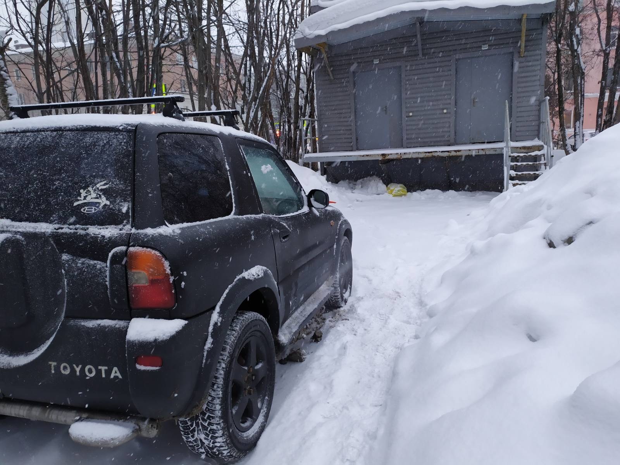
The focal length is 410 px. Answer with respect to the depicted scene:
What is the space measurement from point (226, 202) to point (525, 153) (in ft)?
36.8

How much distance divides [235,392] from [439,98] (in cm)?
1303

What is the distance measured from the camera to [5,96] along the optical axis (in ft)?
20.5

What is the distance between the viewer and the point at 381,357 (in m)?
3.40

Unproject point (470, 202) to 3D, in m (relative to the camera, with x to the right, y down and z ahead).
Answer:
(4.35, -0.81, 11.16)

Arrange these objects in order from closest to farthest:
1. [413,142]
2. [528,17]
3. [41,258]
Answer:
1. [41,258]
2. [528,17]
3. [413,142]

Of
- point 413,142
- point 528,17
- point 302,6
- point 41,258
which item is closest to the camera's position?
point 41,258

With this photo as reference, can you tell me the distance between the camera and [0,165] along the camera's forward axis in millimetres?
2014

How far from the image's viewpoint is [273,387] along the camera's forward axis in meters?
2.64

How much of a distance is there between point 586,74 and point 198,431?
2878 cm

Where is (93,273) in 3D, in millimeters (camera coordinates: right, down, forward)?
(-936, 178, 1779)

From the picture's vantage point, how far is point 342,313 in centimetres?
445

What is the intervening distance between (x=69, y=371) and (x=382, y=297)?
3.59 metres

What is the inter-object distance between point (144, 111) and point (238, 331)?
631 inches

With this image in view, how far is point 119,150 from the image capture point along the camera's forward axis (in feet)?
6.27

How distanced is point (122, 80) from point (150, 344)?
1370 cm

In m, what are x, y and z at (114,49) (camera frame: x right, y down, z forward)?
(-5.93, -5.55, 12.48)

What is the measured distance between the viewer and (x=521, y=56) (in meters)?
12.3

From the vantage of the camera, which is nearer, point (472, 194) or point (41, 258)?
point (41, 258)

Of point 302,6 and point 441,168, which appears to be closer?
point 441,168

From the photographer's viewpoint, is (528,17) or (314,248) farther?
(528,17)

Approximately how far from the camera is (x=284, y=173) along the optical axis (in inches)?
139

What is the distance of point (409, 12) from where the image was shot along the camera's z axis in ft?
38.1
